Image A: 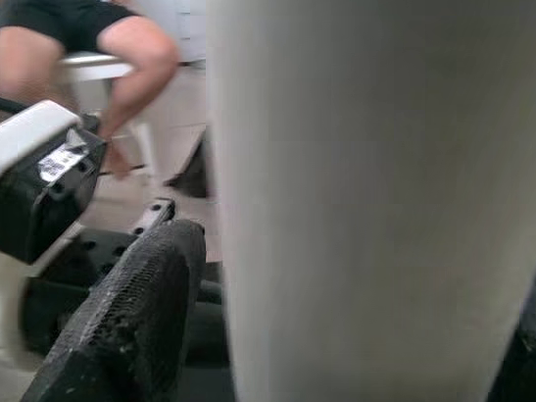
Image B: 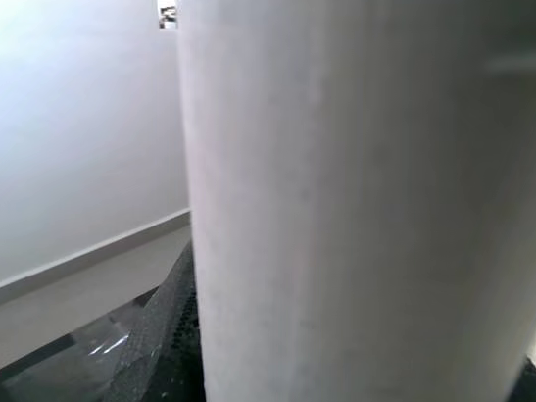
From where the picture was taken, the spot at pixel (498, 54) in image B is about 5 cm away.
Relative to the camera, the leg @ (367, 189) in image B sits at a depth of 5 cm.
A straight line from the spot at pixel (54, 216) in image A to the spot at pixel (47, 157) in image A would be 2 cm long.
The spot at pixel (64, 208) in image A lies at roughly 14 cm from the camera.
